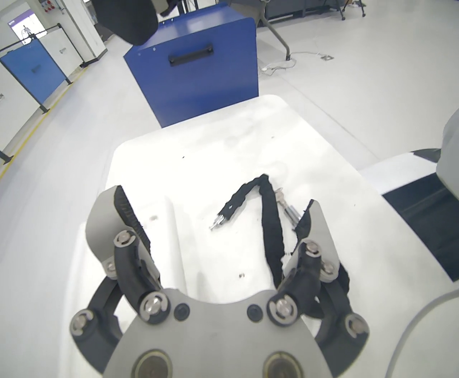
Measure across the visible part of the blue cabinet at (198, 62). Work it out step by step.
True span ≈ 40.3 cm
Edges: (137, 83), (256, 43)
Span in the image = √((256 − 137)² + (83 − 43)²) = 126 px
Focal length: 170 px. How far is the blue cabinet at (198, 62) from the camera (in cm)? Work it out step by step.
Distance from the camera = focal length × true span ÷ span in the image = 170 × 40.3 ÷ 126 = 54.4 cm
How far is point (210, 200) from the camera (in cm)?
37.9
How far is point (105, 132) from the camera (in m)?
1.981
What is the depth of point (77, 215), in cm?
130.7
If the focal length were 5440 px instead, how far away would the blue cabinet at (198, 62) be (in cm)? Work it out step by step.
Distance from the camera = focal length × true span ÷ span in the image = 5440 × 40.3 ÷ 126 = 1739.9 cm
